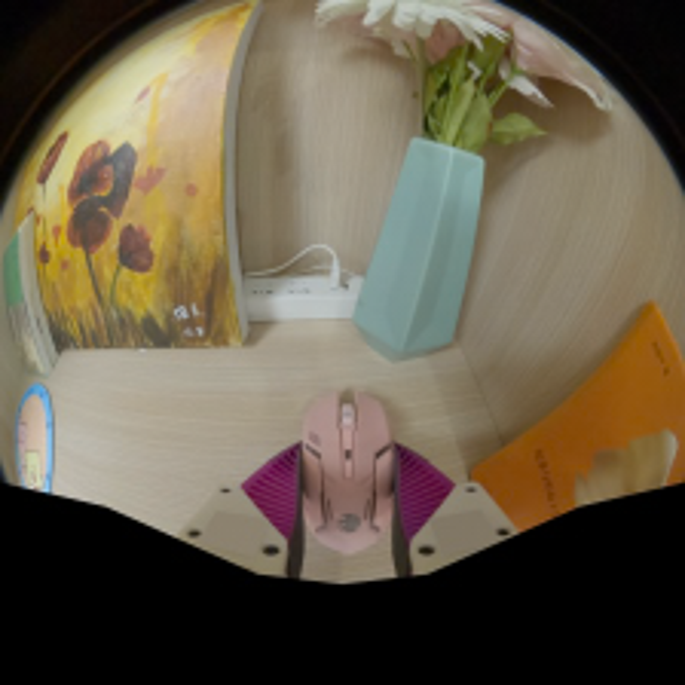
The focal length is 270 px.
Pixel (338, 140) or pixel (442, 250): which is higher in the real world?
Pixel (338, 140).
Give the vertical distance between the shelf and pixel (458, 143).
20.5 cm.
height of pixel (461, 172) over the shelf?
18.5 cm.
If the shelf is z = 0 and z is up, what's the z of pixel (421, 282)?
10.5 cm.
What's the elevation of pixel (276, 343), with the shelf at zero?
0.0 cm.
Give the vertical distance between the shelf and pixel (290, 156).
16.2 cm.
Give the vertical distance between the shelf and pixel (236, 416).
0.0 cm.
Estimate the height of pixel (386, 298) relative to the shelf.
7.8 cm.
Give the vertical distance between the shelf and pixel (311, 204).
10.4 cm.
